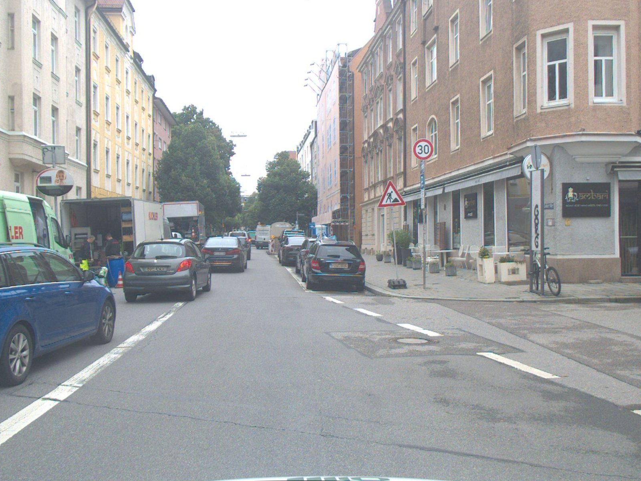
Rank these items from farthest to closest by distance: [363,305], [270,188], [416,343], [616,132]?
1. [270,188]
2. [616,132]
3. [363,305]
4. [416,343]

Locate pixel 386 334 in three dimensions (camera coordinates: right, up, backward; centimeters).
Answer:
(105, -141, -1027)

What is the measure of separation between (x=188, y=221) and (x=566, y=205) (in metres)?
34.1

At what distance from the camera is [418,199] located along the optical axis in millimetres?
33478

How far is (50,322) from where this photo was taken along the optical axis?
746 centimetres

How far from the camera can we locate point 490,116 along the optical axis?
23.9 metres

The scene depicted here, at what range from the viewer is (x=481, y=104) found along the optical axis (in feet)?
78.7

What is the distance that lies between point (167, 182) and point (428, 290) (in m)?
48.7

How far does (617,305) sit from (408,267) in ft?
47.4

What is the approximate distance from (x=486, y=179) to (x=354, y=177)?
32.3m

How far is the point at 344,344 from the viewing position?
9.24 m

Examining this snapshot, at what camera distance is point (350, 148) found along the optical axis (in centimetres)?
5792

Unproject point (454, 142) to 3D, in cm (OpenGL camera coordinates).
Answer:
(573, 399, -2777)

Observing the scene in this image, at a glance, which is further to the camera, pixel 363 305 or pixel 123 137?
pixel 123 137

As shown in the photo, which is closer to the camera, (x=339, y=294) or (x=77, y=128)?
(x=339, y=294)

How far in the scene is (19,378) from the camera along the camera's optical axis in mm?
6641

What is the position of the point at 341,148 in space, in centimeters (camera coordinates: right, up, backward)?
(186, 763, -5612)

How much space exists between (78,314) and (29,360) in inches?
61.3

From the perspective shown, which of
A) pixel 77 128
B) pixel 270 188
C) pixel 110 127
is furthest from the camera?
pixel 270 188

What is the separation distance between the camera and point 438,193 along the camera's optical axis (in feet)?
95.1

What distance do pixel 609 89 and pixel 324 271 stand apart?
369 inches

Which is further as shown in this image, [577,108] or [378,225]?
[378,225]

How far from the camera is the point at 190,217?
45.7 metres
